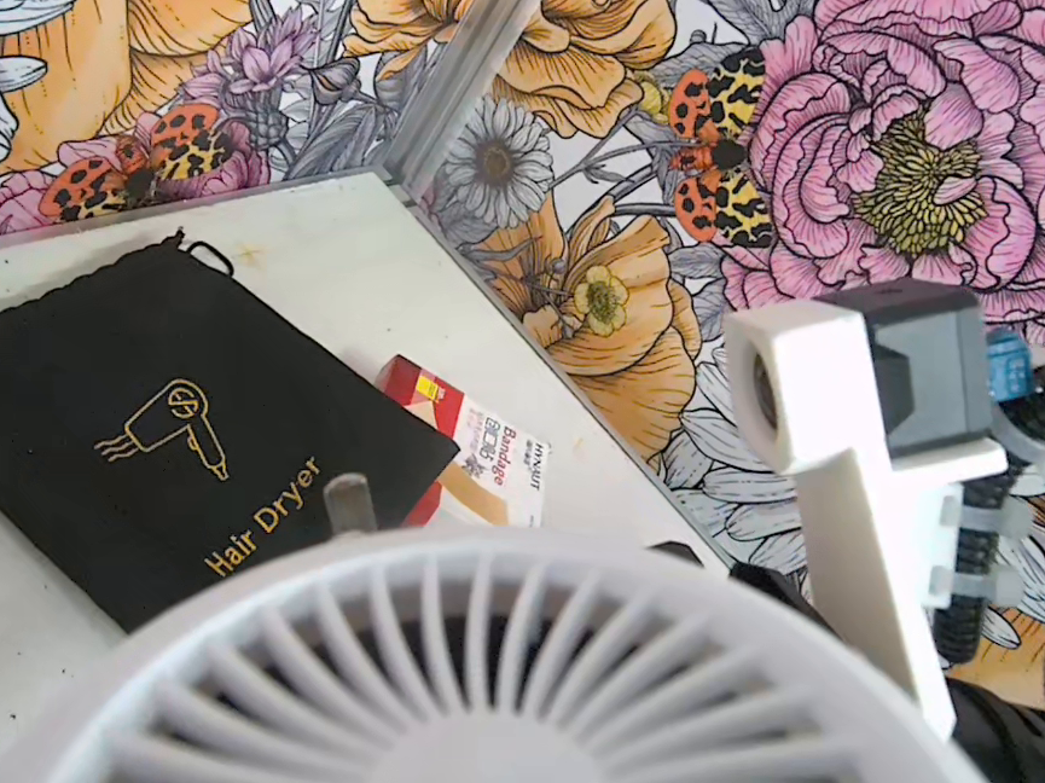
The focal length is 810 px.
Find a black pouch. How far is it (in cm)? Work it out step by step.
Location: (149, 419)
Edge pixels: (41, 549), (268, 308)
Size in pixels = sqrt((268 - 41)^2 + (549 - 308)^2) = 331 px
Physical size ≈ 19.5 cm
Depth = focal length * physical size / size in pixels = 810 * 19.5 / 331 = 47.7 cm
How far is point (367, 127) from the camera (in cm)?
78.4
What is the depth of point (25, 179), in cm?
51.8
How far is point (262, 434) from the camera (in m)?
0.489
